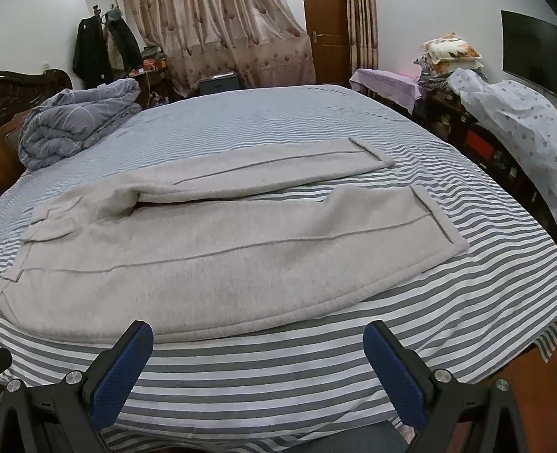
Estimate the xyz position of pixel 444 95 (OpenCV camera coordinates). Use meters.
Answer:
(1.280, -1.027, 1.414)

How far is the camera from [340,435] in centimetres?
16.3

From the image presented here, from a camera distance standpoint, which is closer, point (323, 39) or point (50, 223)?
point (50, 223)

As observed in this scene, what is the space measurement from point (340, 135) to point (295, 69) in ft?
10.193

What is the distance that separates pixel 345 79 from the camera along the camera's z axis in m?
3.230

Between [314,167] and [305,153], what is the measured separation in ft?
0.217

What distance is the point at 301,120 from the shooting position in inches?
29.03

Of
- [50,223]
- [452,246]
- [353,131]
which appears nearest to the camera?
[452,246]

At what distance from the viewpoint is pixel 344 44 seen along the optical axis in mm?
2878

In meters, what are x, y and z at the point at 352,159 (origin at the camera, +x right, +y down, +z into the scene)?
(0.155, -0.140, 0.497)

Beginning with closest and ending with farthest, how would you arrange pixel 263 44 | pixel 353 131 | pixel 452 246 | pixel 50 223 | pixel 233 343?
pixel 233 343 → pixel 452 246 → pixel 50 223 → pixel 353 131 → pixel 263 44

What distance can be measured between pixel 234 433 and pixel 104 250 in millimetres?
318

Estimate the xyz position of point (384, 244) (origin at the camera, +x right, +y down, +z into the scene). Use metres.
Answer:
(0.139, 0.021, 0.309)

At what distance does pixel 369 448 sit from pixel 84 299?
1.230ft

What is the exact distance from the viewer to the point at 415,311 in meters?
0.242

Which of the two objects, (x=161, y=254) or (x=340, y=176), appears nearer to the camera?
(x=161, y=254)

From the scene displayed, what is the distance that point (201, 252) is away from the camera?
0.309 m

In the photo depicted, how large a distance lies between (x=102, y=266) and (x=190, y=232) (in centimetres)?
14.4

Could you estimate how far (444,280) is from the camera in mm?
265

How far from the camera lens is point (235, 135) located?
2.142 feet

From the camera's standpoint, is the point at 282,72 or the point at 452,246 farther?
the point at 282,72

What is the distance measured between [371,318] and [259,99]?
1.078 meters

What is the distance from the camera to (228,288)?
267 millimetres
